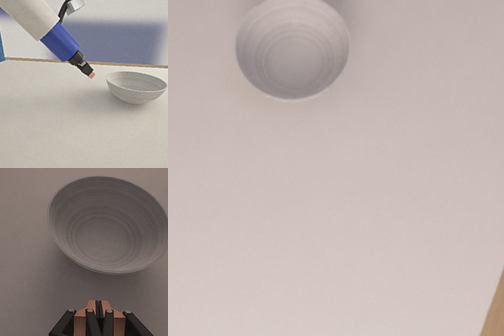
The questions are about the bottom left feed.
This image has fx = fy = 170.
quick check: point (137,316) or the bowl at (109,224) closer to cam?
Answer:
point (137,316)
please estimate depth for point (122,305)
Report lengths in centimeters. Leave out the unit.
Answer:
25
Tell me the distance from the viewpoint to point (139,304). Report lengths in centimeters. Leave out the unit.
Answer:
25
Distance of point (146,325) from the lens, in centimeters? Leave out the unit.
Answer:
23
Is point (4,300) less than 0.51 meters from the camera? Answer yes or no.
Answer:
Yes
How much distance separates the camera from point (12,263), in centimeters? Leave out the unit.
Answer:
26
